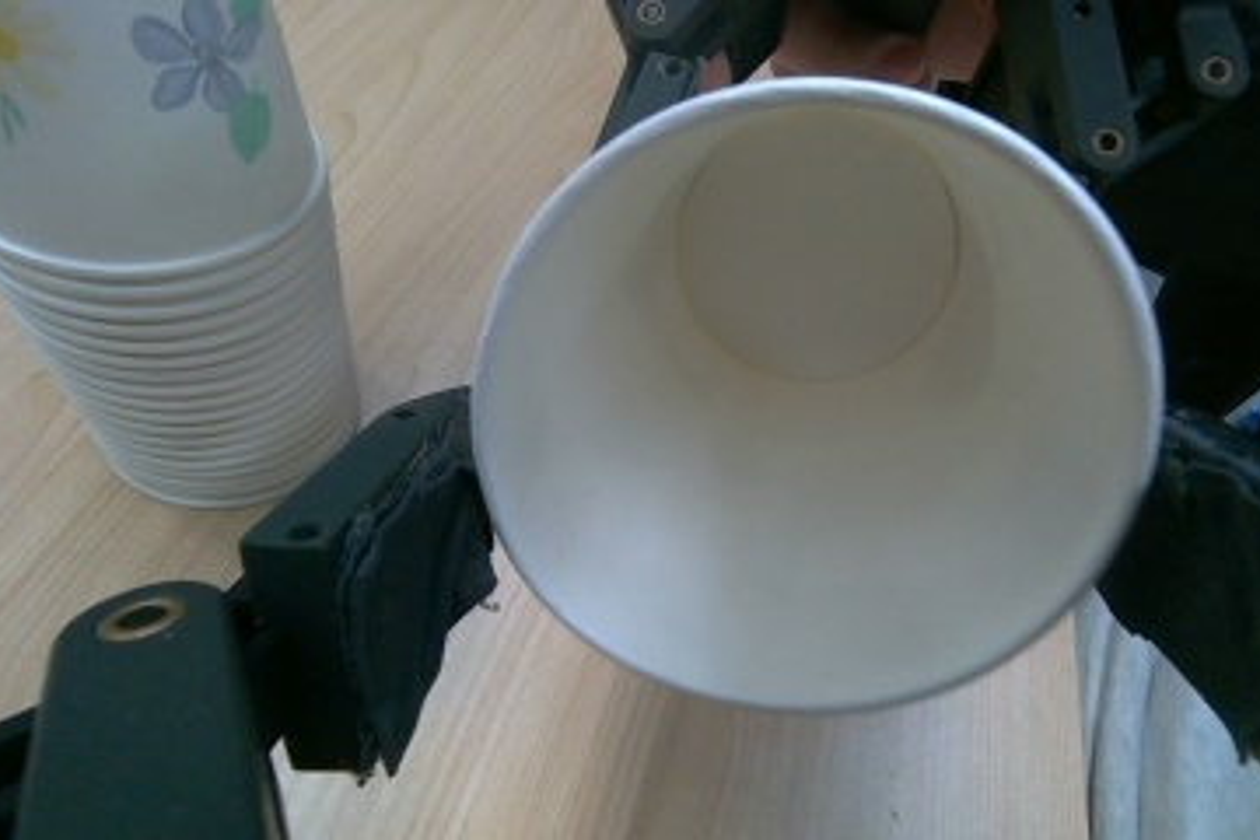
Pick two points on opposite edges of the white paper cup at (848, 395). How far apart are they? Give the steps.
Actual size: about 6.6 cm
Edges: (474, 395), (1160, 395)
Size in pixels = 1160 - 474 = 686 px
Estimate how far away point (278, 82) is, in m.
0.16
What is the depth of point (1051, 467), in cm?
8.7
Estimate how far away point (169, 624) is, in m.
0.07
